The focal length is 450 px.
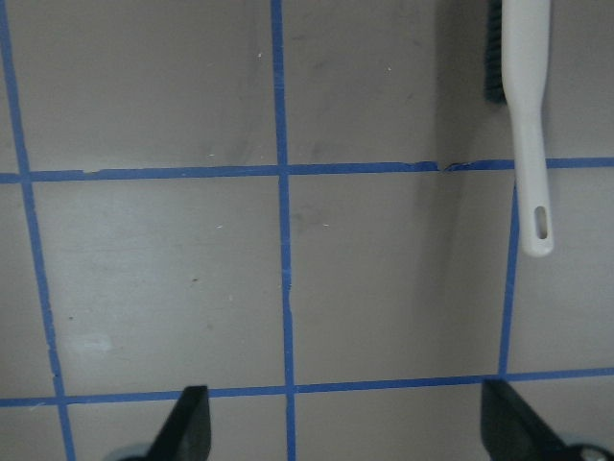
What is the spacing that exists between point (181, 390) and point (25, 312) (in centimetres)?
17.8

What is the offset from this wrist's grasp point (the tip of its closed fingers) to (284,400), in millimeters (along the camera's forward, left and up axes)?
(330, 38, -128)

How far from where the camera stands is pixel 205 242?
446mm

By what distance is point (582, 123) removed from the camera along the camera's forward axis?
0.44 metres

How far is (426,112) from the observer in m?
0.43

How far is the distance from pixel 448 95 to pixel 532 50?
0.262 ft

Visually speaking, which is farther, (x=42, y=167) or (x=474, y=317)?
(x=474, y=317)

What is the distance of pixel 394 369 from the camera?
49.0cm

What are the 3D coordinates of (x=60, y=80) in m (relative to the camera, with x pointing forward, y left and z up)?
(0.404, 0.225, 0.138)

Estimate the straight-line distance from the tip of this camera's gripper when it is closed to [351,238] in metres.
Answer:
0.30

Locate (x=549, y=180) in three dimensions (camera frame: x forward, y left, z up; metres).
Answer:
(0.451, -0.245, 0.053)

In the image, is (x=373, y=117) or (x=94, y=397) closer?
(x=373, y=117)

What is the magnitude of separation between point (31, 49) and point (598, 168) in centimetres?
55.5

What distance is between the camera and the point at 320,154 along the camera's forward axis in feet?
1.42

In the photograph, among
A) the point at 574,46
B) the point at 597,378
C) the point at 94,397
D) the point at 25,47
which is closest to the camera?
the point at 25,47

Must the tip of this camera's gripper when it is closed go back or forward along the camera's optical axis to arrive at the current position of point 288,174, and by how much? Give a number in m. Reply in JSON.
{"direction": "forward", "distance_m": 0.275}

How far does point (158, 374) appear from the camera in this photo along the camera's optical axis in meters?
0.47

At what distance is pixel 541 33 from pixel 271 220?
11.38 inches

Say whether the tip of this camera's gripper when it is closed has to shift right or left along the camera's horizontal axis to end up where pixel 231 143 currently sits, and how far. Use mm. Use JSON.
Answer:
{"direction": "left", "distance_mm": 85}

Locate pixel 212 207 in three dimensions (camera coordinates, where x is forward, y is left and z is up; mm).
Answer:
(439, 94, 24)

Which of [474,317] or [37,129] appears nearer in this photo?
[37,129]

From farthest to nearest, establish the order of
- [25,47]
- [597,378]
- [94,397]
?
1. [597,378]
2. [94,397]
3. [25,47]

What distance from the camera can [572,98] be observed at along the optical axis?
0.43 metres

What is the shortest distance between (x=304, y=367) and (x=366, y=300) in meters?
0.10

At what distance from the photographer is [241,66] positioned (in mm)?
411

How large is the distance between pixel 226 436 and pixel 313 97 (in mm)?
376

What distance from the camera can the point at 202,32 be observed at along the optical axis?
402 millimetres
